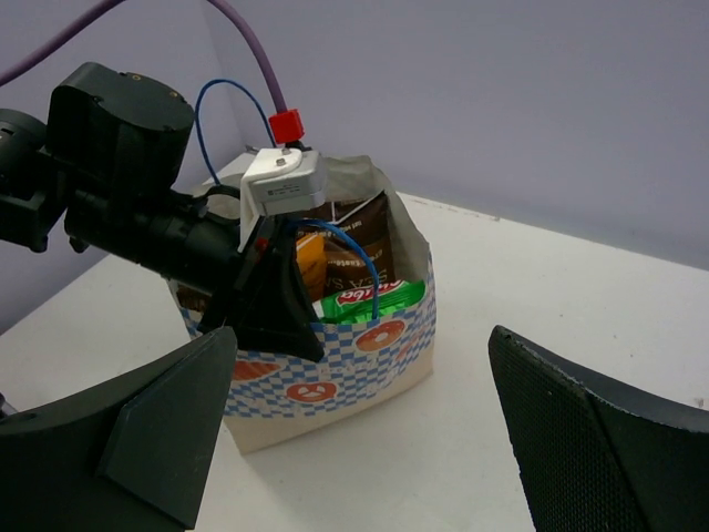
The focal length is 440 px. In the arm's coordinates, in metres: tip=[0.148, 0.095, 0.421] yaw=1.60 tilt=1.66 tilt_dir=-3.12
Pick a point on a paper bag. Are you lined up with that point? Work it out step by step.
Paper bag: pixel (343, 377)
Going straight down, the gripper lands: below the picture
Error right in the picture ~ -0.048 m
Error up in the picture ~ 0.135 m
Picture right, in the arm's axes = (cos(yaw), sin(yaw)) = (cos(1.60), sin(1.60)) = (-0.029, 1.000)
Picture up, in the arm's axes = (-sin(yaw), cos(yaw)) = (-1.000, -0.029)
Move = error right * picture right + error up * picture up = -0.048 * (-0.029, 1.000) + 0.135 * (-1.000, -0.029) = (-0.134, -0.052) m
Goal = tip + move = (0.148, 0.095) + (-0.134, -0.052) = (0.014, 0.043) m
Length of the move = sqrt((-0.134)**2 + (-0.052)**2) = 0.144 m
Lined up (within 0.02 m)? 0.144 >= 0.02, so no
